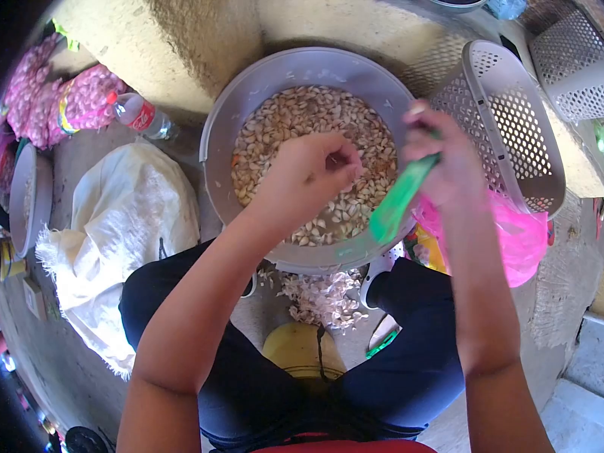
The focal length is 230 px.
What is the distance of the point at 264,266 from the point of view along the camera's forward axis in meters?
0.674

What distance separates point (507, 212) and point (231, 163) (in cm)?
64.1

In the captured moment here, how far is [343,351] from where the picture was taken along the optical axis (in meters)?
0.698

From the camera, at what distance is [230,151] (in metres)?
0.572

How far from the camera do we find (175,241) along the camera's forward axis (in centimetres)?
41.1

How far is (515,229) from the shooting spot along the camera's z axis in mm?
270

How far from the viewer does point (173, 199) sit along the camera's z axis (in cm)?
43.1

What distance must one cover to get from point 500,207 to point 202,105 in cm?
67.8

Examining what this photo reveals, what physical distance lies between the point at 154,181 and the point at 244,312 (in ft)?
1.511

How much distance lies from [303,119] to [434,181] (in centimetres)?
50.8

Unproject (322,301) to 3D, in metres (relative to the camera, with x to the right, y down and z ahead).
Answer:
(0.055, 0.209, 0.630)

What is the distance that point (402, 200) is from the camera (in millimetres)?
218

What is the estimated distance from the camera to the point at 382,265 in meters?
0.623

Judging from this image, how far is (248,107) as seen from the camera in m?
0.567

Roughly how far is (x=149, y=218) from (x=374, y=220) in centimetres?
43.9

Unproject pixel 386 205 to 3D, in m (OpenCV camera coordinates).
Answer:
(0.087, -0.022, 0.229)

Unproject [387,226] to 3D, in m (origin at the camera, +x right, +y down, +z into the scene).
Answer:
(0.088, 0.000, 0.228)
